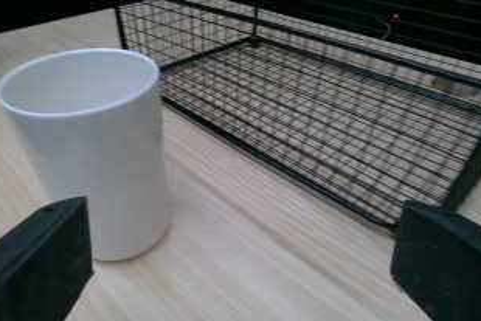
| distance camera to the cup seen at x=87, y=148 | 14.1 centimeters |
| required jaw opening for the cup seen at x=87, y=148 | 6.5 centimeters |
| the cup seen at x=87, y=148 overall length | 11.8 centimeters |
